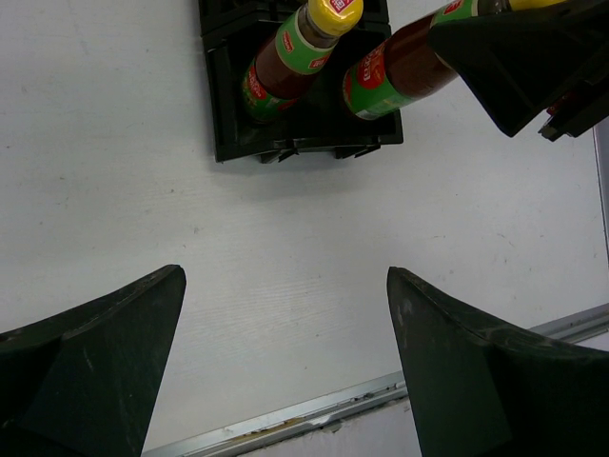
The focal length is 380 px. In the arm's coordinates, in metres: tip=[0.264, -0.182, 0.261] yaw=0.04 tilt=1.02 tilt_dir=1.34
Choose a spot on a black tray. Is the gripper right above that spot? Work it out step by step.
Black tray: at (286, 151)
Where the gripper would land: (195, 266)
Offset right in the image ≈ 0.067 m
Offset up in the image ≈ 0.103 m
Image right, in the arm's axes = (cos(yaw), sin(yaw)) = (cos(0.04), sin(0.04)) = (0.999, 0.040)
Image up, in the arm's axes = (-sin(yaw), cos(yaw)) = (-0.040, 0.999)
Move = offset right × image right + offset up × image up = 0.067 × (0.999, 0.040) + 0.103 × (-0.040, 0.999) = (0.063, 0.106) m
Target = tip + move = (0.264, -0.182) + (0.063, 0.106) = (0.327, -0.076) m
Distance to move = √(0.063² + 0.106²) = 0.123 m
Lined up (within 0.02 m)? 0.123 ≥ 0.02, so no
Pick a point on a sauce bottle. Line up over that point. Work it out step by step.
Sauce bottle: at (390, 76)
Where the gripper would land: (195, 266)
Offset right in the image ≈ 0.115 m
Offset up in the image ≈ 0.142 m
Image right, in the arm's axes = (cos(yaw), sin(yaw)) = (cos(0.04), sin(0.04)) = (0.999, 0.040)
Image up, in the arm's axes = (-sin(yaw), cos(yaw)) = (-0.040, 0.999)
Move = offset right × image right + offset up × image up = 0.115 × (0.999, 0.040) + 0.142 × (-0.040, 0.999) = (0.109, 0.146) m
Target = tip + move = (0.264, -0.182) + (0.109, 0.146) = (0.373, -0.036) m
Distance to move = √(0.109² + 0.146²) = 0.182 m
Lined up already (within 0.02 m)? 0.182 ≥ 0.02, so no
